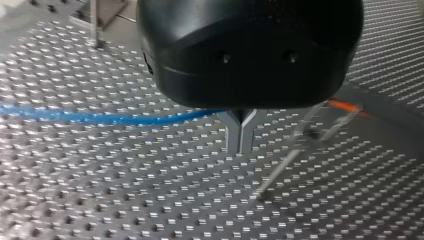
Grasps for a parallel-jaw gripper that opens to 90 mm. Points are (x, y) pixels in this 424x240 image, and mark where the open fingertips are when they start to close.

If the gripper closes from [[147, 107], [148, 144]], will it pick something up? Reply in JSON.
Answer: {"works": true}

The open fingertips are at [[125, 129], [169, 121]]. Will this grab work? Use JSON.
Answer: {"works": false, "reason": "too_narrow"}

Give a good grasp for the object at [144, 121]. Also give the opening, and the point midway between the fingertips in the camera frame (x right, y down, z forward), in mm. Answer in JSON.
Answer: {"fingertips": [[124, 137], [125, 113]], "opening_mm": 36, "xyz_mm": [-107, -2, 366]}

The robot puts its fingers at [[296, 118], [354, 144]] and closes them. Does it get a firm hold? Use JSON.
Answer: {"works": true}

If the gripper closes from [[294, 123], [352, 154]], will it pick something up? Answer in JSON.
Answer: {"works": true}

